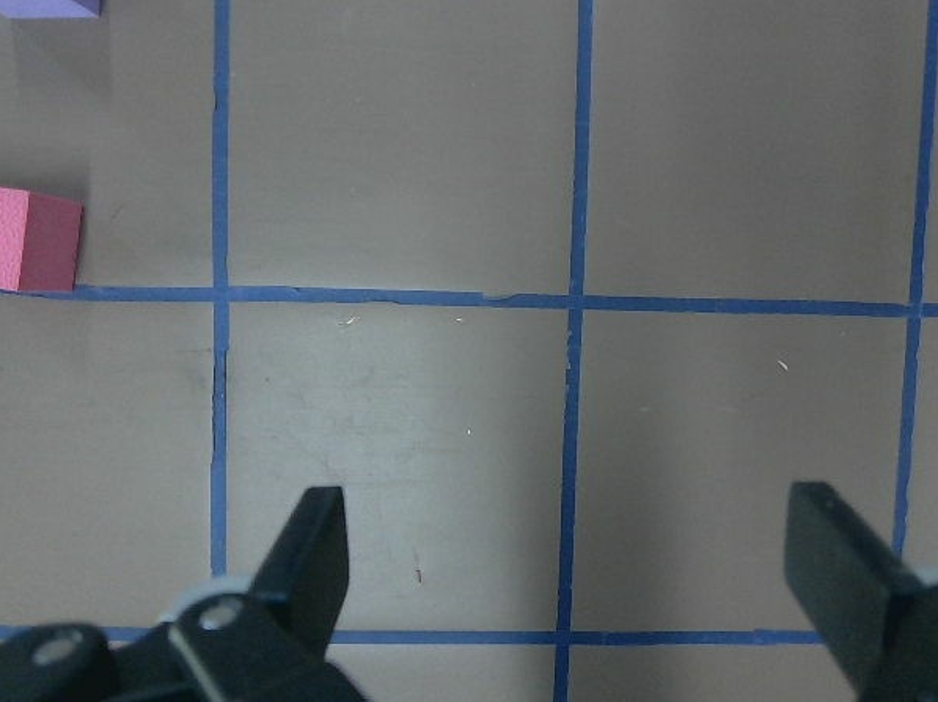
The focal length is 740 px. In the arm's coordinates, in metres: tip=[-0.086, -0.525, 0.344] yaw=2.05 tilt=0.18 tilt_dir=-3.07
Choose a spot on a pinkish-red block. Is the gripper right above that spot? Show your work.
Pinkish-red block: at (36, 223)
Spot straight below the gripper: (505, 357)
Offset right in the picture ≈ -0.283 m
Offset up in the picture ≈ 0.089 m
Picture right, in the arm's axes = (cos(yaw), sin(yaw)) = (cos(2.05), sin(2.05)) = (-0.461, 0.887)
Picture up, in the arm's axes = (-sin(yaw), cos(yaw)) = (-0.887, -0.461)
Move = offset right * picture right + offset up * picture up = -0.283 * (-0.461, 0.887) + 0.089 * (-0.887, -0.461) = (0.052, -0.292) m
Target = tip + move = (-0.086, -0.525) + (0.052, -0.292) = (-0.034, -0.817) m
Distance to move = sqrt(0.052^2 + (-0.292)^2) = 0.297 m
Lined up (within 0.02 m)? 0.297 >= 0.02, so no
